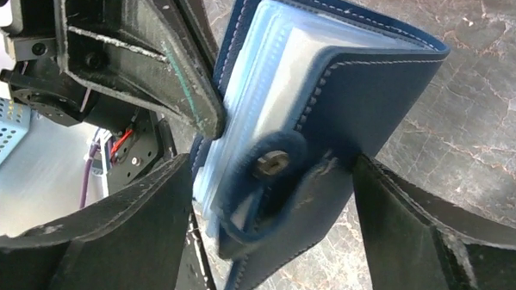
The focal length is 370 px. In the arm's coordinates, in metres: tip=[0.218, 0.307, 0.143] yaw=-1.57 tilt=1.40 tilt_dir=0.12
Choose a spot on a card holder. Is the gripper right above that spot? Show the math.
Card holder: at (276, 210)
Spot straight below the gripper: (272, 160)
Gap right in the picture ~ 0.003 m
Gap up in the picture ~ -0.020 m
Picture right, in the arm's axes = (cos(yaw), sin(yaw)) = (cos(-1.57), sin(-1.57)) = (0.001, -1.000)
Picture up, in the arm's axes = (-sin(yaw), cos(yaw)) = (1.000, 0.001)
Move = gap right * picture right + gap up * picture up = 0.003 * (0.001, -1.000) + (-0.020) * (1.000, 0.001) = (-0.020, -0.003) m
Target = tip + move = (0.218, 0.307) + (-0.020, -0.003) = (0.198, 0.304) m
Distance to move = sqrt((-0.020)**2 + (-0.003)**2) = 0.02022 m
Lined up (within 0.02 m)? 0.02022 >= 0.02, so no
